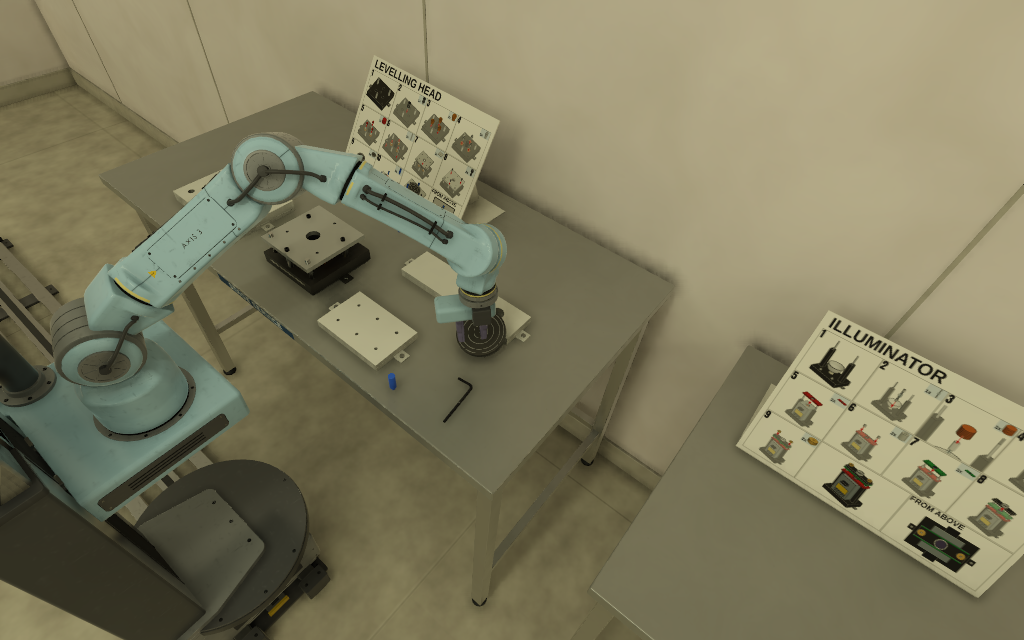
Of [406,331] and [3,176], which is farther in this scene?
[3,176]

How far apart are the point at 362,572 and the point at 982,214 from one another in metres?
1.649

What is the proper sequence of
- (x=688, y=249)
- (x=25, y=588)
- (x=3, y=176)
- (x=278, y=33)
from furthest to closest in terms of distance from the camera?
(x=3, y=176) > (x=278, y=33) > (x=688, y=249) > (x=25, y=588)

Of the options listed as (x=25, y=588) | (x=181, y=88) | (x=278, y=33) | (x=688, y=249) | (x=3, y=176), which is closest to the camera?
(x=25, y=588)

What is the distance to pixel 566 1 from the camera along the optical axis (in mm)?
1056

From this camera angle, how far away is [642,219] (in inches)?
48.60

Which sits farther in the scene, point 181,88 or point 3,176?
point 3,176

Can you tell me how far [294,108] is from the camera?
1.654 meters

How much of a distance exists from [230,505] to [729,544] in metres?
1.236

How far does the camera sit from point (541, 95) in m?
1.217

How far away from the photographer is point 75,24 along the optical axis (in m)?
2.785

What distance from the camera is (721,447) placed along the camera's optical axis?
1.037 m

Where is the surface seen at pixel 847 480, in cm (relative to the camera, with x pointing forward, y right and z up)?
(95.0, 58.6, -28.0)

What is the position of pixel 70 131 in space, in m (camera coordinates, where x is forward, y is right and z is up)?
(2.966, -2.408, 1.028)

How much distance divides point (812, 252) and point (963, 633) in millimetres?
657

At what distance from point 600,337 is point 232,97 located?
1.884m

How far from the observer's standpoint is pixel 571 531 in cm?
171.3

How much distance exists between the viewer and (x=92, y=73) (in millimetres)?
3046

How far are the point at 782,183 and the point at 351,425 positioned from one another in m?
1.526

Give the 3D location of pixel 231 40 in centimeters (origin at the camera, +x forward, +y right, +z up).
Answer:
(191.6, -98.8, 98.5)

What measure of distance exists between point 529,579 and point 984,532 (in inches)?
43.67

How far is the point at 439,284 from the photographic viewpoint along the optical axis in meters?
1.173

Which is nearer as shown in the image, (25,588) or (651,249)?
(25,588)
